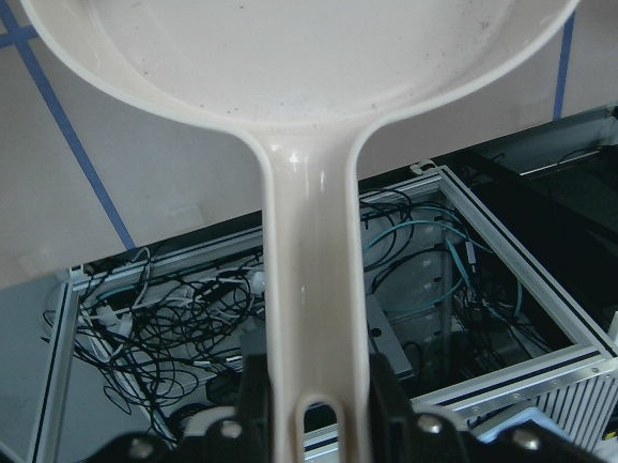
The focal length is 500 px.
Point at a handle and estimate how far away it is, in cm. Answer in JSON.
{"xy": [317, 335], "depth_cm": 14.8}
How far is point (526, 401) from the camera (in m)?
0.661
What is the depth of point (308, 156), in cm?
15.6
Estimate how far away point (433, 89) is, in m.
0.198
